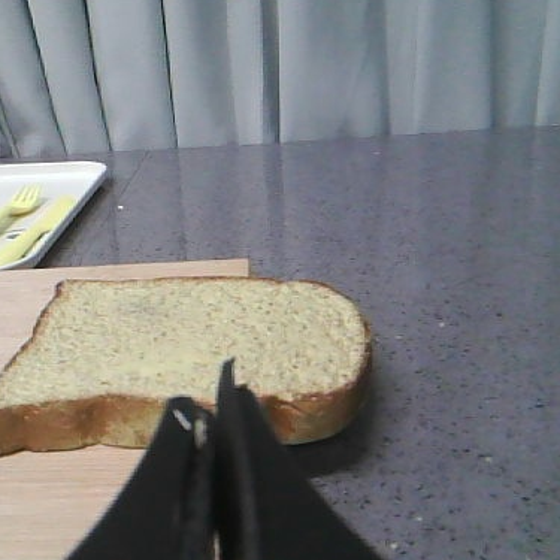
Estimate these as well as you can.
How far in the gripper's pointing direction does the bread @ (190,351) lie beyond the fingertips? 15.7cm.
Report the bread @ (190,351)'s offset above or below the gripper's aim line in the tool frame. Down: 6.8cm.
